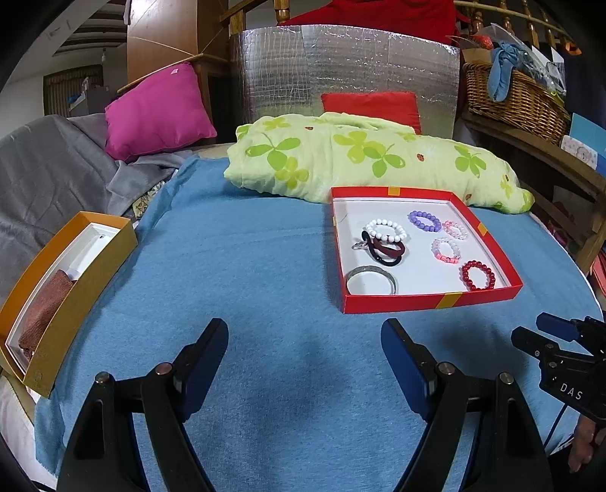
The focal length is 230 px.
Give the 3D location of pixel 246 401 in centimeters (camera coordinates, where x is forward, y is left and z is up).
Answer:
(17.6, 5.0, -12.7)

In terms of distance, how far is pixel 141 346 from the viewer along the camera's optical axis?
21.3cm

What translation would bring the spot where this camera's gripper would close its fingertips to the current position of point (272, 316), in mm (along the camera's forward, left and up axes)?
(117, 33, -28)

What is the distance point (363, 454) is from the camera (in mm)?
135

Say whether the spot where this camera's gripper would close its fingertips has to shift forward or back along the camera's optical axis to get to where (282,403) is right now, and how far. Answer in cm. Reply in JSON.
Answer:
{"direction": "forward", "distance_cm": 4.5}

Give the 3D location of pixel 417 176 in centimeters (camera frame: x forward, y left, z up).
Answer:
(41.6, -23.8, 17.2)

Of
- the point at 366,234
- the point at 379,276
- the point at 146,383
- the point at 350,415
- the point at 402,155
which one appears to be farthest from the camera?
the point at 402,155

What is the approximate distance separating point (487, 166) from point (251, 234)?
0.561 m

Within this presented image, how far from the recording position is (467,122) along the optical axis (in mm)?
744

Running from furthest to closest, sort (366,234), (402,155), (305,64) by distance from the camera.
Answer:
(305,64), (402,155), (366,234)

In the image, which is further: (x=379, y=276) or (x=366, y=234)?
(x=366, y=234)

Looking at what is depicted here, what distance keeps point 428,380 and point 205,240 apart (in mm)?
375

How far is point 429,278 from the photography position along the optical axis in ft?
0.894

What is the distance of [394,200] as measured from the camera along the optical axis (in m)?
0.427

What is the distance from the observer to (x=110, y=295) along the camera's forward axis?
0.276 metres

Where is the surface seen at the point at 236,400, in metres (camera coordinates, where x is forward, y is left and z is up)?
(0.176, 0.059, -0.127)

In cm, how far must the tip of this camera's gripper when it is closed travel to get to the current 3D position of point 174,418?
9.1

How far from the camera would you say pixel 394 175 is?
1.380ft

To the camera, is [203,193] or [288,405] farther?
[203,193]

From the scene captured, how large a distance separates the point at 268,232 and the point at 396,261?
0.204 metres

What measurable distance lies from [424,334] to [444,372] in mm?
173

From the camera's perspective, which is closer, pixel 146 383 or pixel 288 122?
pixel 146 383

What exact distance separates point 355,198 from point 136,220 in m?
0.495

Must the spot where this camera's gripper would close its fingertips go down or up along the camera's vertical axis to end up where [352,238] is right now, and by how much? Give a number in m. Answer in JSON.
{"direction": "up", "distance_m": 0.067}

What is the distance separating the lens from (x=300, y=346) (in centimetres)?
21.8

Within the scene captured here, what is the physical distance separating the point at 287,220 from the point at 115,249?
0.323 m

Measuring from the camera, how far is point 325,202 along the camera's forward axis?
1.460 ft
